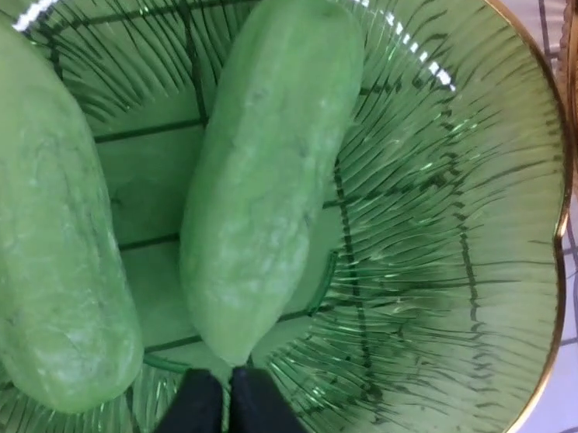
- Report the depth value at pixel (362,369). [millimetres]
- ~277 mm.
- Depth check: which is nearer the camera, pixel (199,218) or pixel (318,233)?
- Pixel (199,218).
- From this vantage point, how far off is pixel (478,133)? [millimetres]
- ~269 mm.
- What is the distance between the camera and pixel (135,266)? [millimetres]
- ~250 mm.
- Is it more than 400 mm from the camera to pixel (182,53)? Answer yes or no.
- No.
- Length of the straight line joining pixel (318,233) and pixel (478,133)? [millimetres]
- ~69 mm.
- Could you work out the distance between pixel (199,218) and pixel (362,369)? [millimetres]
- ~98 mm.
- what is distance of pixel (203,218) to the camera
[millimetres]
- ~222 mm.
